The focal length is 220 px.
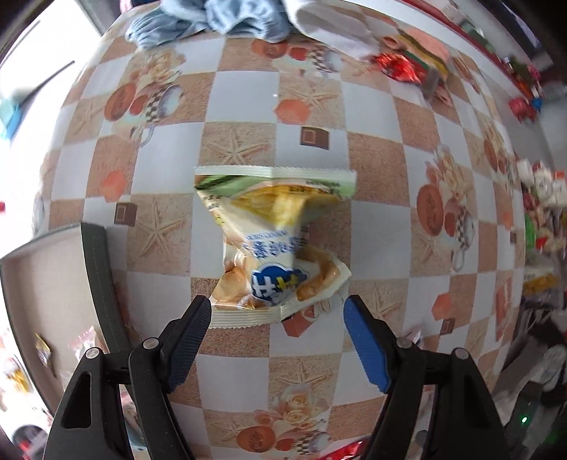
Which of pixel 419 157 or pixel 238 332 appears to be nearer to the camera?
pixel 238 332

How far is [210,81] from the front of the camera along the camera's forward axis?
7.62 inches

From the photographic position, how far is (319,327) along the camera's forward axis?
187mm

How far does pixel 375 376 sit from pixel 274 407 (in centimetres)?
17.6

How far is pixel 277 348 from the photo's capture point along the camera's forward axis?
180 millimetres

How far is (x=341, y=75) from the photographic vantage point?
215 millimetres

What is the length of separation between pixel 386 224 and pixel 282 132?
5.33 inches

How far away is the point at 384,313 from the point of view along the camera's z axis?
197 mm

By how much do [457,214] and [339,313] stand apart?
203mm

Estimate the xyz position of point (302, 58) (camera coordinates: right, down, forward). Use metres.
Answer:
(0.025, -0.211, 0.211)

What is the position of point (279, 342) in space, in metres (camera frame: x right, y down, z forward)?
(-0.003, 0.102, 0.181)

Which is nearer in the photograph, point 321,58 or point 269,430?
point 269,430

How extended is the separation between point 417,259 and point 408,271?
18mm

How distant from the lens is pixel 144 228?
0.567 ft

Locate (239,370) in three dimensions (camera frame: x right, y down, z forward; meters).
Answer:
(-0.040, 0.131, 0.173)

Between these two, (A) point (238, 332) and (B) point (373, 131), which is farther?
(B) point (373, 131)

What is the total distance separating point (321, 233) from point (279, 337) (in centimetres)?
10.1

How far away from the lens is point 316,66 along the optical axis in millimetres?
212

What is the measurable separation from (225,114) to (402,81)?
9.86 inches

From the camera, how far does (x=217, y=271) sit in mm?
179

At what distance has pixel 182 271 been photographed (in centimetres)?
17.5
